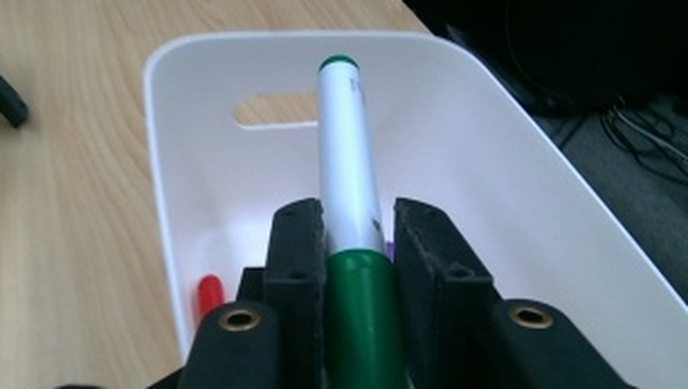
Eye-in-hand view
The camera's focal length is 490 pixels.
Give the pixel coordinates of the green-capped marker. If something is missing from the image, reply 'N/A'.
(349, 214)
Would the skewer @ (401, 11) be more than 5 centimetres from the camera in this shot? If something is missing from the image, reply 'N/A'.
N/A
